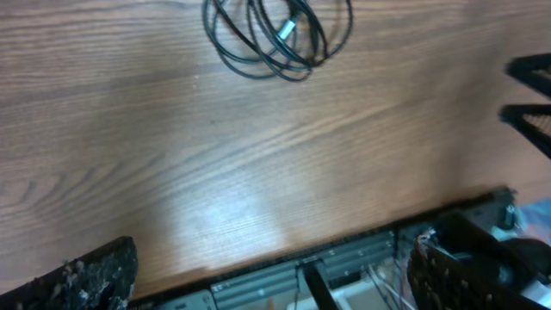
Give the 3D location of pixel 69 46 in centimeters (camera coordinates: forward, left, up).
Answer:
(27.5, 20.6, 10.9)

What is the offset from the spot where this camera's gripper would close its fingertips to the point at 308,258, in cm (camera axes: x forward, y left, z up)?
(33.6, -5.1, -12.6)

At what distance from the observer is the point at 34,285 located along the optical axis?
61 millimetres

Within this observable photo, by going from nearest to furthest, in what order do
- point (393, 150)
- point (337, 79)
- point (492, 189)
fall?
point (337, 79) → point (393, 150) → point (492, 189)

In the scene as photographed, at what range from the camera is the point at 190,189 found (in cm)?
36.2

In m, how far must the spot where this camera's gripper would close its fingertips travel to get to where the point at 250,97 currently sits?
0.266

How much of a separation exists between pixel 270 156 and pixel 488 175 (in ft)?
1.328

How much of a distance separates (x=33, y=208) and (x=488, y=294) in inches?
16.56

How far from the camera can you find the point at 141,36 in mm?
287

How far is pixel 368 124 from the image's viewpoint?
1.289 ft

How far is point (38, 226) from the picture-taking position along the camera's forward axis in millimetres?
330

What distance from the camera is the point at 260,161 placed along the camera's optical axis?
372mm

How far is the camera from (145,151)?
33.0 centimetres

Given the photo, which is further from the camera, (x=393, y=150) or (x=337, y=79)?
(x=393, y=150)

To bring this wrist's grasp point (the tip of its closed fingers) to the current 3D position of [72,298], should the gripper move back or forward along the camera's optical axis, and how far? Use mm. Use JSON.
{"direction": "back", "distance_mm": 29}

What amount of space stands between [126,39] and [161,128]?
0.099m

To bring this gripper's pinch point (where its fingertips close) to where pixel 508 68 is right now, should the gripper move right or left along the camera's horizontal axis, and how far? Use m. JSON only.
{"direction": "right", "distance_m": 0.216}

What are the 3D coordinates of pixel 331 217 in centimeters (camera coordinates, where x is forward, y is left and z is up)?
(43.6, -8.5, -9.7)

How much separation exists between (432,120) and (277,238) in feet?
0.967

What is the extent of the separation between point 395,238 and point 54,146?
49.1 cm

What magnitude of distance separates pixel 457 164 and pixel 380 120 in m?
0.181

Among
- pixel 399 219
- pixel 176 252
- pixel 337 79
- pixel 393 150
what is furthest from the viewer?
pixel 399 219

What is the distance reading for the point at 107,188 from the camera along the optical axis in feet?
1.096

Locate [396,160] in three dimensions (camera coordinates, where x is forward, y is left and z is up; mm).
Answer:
(429, -184, -8)

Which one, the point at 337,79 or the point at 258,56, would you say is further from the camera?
the point at 337,79

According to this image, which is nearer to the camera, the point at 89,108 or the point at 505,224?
the point at 89,108

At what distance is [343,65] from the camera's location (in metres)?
0.353
